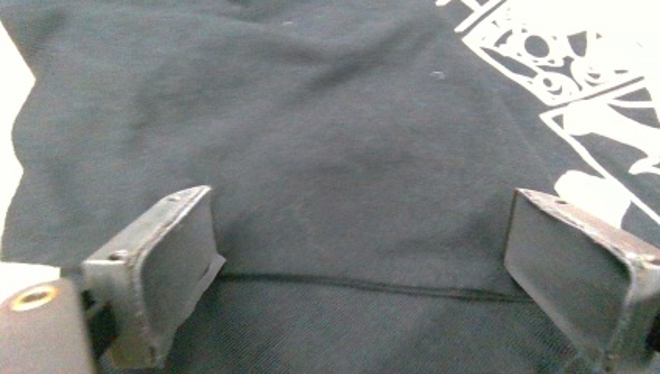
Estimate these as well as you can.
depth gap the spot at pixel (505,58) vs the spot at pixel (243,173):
42 millimetres.
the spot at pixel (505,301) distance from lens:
88 millimetres.
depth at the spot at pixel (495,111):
124 millimetres.
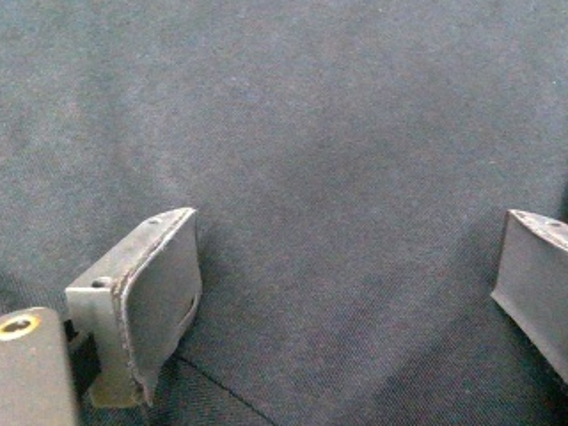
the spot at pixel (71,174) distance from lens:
149 millimetres.
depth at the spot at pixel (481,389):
116 millimetres.
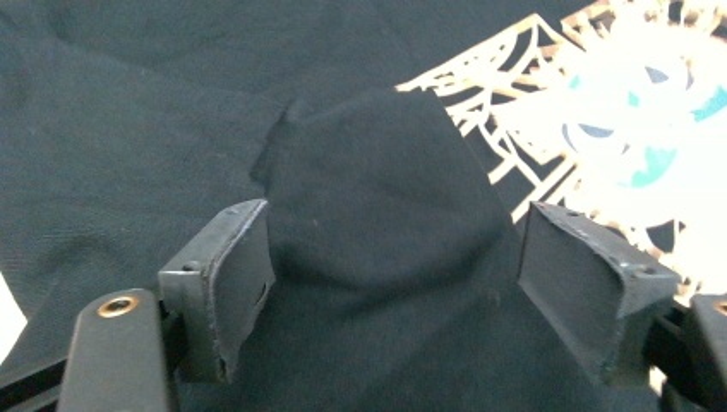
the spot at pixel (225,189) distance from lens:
141 millimetres.
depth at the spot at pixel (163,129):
155 millimetres.
